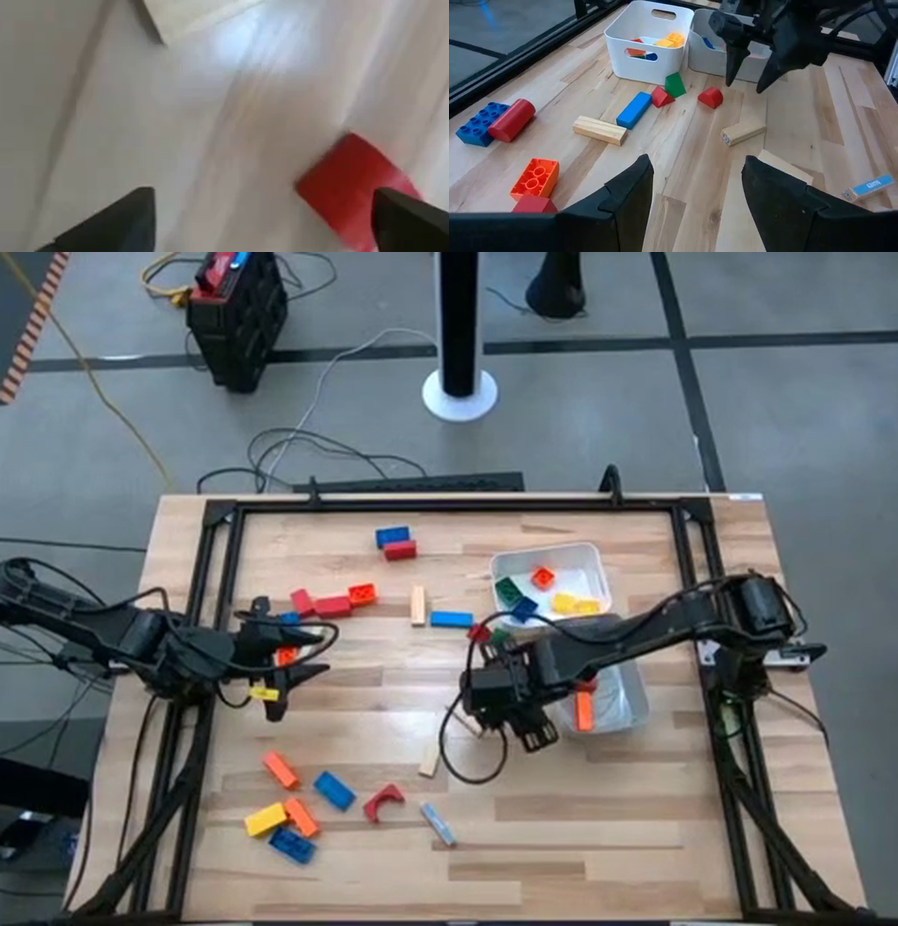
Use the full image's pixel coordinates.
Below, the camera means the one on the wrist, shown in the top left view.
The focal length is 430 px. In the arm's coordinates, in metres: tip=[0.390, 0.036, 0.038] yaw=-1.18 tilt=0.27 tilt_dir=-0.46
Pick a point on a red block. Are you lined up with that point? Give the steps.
Red block: at (355, 190)
Where the gripper would land: (235, 165)
Offset right in the picture ≈ 0.038 m
Offset up in the picture ≈ -0.007 m
Picture right, in the arm's axes = (cos(yaw), sin(yaw)) = (cos(-1.18), sin(-1.18)) = (0.381, -0.925)
Picture up, in the arm's axes = (-sin(yaw), cos(yaw)) = (0.925, 0.381)
Move = offset right · picture right + offset up · picture up = 0.038 · (0.381, -0.925) + (-0.007) · (0.925, 0.381) = (0.008, -0.038) m
New position = tip + move = (0.390, 0.036) + (0.008, -0.038) = (0.398, -0.002) m
Length of the move = √(0.008² + (-0.038)²) = 0.039 m
Lined up (within 0.02 m)? 0.039 ≥ 0.02, so no
